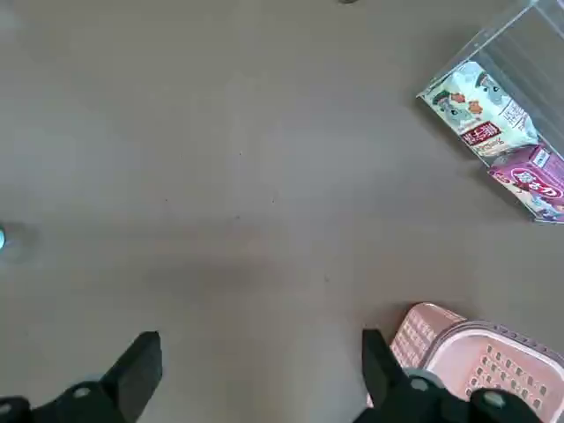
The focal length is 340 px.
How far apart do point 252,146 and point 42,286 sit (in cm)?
46.8

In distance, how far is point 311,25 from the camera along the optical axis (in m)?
0.587

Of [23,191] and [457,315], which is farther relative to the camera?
[23,191]

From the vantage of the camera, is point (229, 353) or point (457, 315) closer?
point (457, 315)

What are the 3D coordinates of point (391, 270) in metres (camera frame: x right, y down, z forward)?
(0.198, 0.104, 0.621)

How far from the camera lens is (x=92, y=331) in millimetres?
634

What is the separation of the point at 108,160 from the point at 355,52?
476 millimetres

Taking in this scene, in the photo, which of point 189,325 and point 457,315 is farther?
point 189,325

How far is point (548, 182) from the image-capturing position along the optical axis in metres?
0.500

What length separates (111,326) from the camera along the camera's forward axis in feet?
2.076

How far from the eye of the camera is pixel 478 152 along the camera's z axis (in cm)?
58.4

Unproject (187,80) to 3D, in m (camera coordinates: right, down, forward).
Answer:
(-0.168, -0.232, 0.596)

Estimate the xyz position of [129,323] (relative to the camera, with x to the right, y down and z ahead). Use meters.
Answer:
(-0.287, 0.207, 0.632)

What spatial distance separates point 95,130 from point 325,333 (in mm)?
555

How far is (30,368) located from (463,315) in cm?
81.7

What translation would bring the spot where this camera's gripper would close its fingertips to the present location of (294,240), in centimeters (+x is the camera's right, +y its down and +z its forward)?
(2.9, -0.6, 46.2)

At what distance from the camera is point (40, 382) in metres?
0.643

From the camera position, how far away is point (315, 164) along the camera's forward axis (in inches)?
23.86

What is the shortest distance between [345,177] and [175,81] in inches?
13.54

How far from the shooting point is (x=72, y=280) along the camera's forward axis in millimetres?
626

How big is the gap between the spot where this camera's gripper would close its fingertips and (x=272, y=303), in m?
0.485

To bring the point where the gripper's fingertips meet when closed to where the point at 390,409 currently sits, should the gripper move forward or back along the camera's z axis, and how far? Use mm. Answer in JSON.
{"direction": "back", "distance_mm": 70}

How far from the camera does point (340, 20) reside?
58.6 centimetres

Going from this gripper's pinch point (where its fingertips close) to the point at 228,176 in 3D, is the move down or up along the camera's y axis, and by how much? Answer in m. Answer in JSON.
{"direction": "up", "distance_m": 0.119}

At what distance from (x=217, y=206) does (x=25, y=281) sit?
0.386 m
